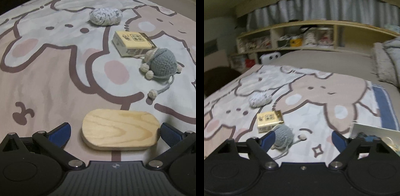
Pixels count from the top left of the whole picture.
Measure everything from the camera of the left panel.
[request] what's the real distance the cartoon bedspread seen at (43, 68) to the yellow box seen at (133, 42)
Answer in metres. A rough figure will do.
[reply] A string stretched from the cartoon bedspread seen at (43, 68) to the yellow box seen at (133, 42) would measure 0.15 m.
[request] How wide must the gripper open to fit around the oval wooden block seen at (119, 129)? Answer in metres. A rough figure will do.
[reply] Side to side, the width of the oval wooden block seen at (119, 129) is about 0.04 m.
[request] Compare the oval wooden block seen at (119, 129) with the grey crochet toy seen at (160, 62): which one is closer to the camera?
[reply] In this photo, of the oval wooden block seen at (119, 129) and the grey crochet toy seen at (160, 62), the one closer to the camera is the oval wooden block.
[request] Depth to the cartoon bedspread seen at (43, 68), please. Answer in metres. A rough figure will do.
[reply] The cartoon bedspread seen at (43, 68) is at a depth of 0.18 m.
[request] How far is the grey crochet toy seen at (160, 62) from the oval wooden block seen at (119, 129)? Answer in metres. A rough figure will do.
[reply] Between the grey crochet toy seen at (160, 62) and the oval wooden block seen at (119, 129), the distance is 0.13 m.
